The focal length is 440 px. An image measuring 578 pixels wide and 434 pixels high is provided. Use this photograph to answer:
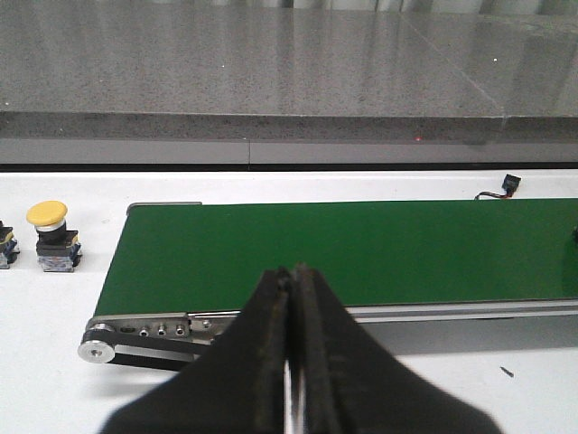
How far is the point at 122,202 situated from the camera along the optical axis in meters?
0.600

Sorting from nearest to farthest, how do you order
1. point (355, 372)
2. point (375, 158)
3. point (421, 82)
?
1. point (355, 372)
2. point (375, 158)
3. point (421, 82)

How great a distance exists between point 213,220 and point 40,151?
1.086 ft

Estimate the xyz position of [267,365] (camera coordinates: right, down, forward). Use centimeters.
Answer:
(-0.3, 2.6, 6.8)

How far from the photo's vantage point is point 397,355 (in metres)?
0.430

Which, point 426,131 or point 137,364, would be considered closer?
point 137,364

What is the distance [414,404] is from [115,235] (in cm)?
54.3

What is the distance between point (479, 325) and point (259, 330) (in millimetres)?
445

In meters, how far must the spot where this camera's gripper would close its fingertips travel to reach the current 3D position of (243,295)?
0.281

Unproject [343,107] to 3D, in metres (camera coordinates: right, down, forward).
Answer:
(0.079, -0.135, 0.657)

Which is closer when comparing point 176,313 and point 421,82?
point 176,313

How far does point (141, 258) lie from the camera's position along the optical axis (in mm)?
420

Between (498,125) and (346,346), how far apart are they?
26.37 inches

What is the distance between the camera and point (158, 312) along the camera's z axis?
369 millimetres

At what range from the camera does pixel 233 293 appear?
0.391 m

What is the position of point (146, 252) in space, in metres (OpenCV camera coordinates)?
(-0.137, 0.052, 0.427)

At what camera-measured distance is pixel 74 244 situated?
49.2 centimetres

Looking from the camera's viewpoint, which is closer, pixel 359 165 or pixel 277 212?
pixel 277 212

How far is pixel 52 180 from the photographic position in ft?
2.080

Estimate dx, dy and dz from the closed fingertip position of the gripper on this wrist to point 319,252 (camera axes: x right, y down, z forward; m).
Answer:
(0.029, 0.020, 0.321)

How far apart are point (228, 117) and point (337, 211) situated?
0.227 meters

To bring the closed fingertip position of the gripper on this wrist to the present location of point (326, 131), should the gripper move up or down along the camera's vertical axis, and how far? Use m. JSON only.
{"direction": "up", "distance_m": 0.130}

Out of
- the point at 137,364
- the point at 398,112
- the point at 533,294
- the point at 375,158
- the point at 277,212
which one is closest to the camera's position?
the point at 137,364

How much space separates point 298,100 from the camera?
0.667m

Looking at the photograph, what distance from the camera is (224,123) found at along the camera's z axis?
24.62 inches

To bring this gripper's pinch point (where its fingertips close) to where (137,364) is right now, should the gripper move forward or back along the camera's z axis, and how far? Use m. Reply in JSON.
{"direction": "forward", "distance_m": 0.252}

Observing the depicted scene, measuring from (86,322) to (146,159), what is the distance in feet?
0.927
